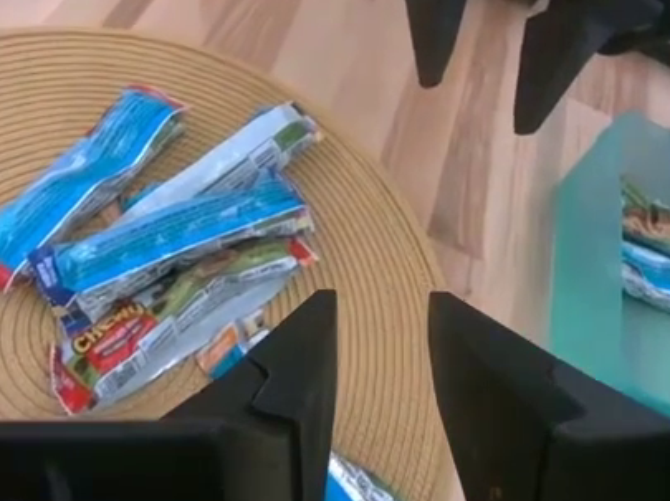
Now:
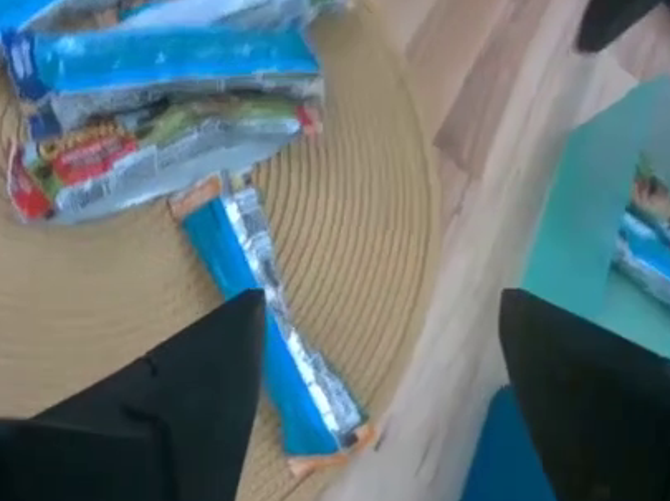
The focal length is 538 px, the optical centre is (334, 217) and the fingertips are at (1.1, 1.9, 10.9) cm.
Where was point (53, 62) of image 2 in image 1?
[73, 268]
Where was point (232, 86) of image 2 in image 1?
[227, 242]
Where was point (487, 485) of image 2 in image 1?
out of view
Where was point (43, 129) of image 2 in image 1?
[75, 325]
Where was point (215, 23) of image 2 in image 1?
[203, 193]
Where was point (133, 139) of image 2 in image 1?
[151, 315]
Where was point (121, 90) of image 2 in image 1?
[134, 273]
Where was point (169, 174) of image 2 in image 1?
[190, 335]
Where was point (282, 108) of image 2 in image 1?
[276, 249]
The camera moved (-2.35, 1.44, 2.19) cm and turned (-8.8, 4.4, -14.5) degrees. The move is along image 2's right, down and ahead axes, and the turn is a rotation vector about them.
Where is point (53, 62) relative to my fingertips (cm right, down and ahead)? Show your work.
Match in image 1: (73, 268)
Lens distortion: small
Corrected for the turn = (73, 268) rotated by (8.8, -4.4, 14.5) degrees = (24, 111)
Shift in y = 111 − 62 = 49 px
Pixels from centre = 111 − 217 = -106 px
Depth = (focal length × move down − pixels from centre × move ahead) ÷ shift = (538 × 1.44 − (-106) × 2.19) ÷ 49 = (774.72 − (-232.14)) ÷ 49 = 1006.86 ÷ 49 = 20.5 cm
Right of the camera ≈ -10.8 cm
Down from the camera ≈ -6.0 cm
From the fingertips = (right, down, depth) − fingertips = (-10.8, -6.0, 20.5) − (1.1, 1.9, 10.9) = (-11.9, -7.9, 9.6) cm
Between the fingers? no
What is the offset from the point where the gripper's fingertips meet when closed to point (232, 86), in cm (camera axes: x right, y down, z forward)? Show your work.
Match in image 1: (227, 242)
Lens distortion: small
Corrected for the turn = (227, 242) rotated by (8.8, -4.4, 14.5) degrees = (190, 126)
Shift in x = 190 − 232 = -42 px
Pixels from centre = 190 − 334 = -144 px
Depth = (focal length × move right − pixels from centre × move ahead) ÷ shift = (538 × (-2.35) − (-144) × 2.19) ÷ (-42) = (-1264.3 − (-315.36)) ÷ (-42) = -948.94 ÷ (-42) = 22.6 cm
Right of the camera = (x − centre x) × depth ÷ focal length = (232 − 334) × 22.6 ÷ 538 = -4.3 cm
Down from the camera = (y − centre y) × depth ÷ focal length = (86 − 217) × 22.6 ÷ 538 = -5.5 cm
From the fingertips = (right, down, depth) − fingertips = (-4.3, -5.5, 22.6) − (1.1, 1.9, 10.9) = (-5.4, -7.4, 11.7) cm
Between the fingers? no
